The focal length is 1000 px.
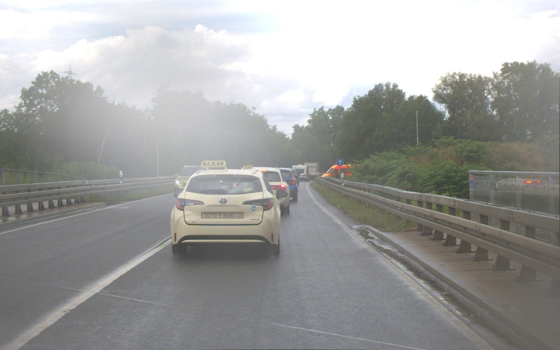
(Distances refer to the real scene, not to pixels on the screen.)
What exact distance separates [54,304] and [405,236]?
1030 cm

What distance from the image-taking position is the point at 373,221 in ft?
88.6

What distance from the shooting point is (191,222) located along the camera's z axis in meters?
15.2

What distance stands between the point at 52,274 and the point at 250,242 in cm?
323

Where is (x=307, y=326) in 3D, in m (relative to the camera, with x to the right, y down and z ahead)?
(0.28, 1.45, 9.41)

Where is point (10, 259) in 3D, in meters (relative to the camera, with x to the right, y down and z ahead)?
(-4.21, 1.37, 15.73)

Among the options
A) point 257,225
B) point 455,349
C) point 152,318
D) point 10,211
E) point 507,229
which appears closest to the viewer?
point 455,349

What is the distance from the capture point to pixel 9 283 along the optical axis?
486 inches

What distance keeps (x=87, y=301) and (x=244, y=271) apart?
12.2 feet

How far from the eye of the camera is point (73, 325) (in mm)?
9282

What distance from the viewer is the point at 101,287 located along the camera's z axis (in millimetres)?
11835

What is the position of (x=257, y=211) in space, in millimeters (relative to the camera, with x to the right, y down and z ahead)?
(-314, 612, 15239)

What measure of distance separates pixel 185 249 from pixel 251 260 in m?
1.04

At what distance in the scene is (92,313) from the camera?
391 inches

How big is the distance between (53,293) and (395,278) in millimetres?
4450

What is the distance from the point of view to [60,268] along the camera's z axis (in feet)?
46.7

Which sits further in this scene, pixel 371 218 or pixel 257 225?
pixel 371 218

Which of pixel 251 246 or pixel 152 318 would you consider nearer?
pixel 152 318

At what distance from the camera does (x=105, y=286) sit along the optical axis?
40.2 ft

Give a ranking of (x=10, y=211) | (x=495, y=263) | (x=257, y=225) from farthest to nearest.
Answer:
(x=10, y=211) → (x=257, y=225) → (x=495, y=263)

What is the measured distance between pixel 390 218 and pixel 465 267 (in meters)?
12.7

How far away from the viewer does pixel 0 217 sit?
2523 cm
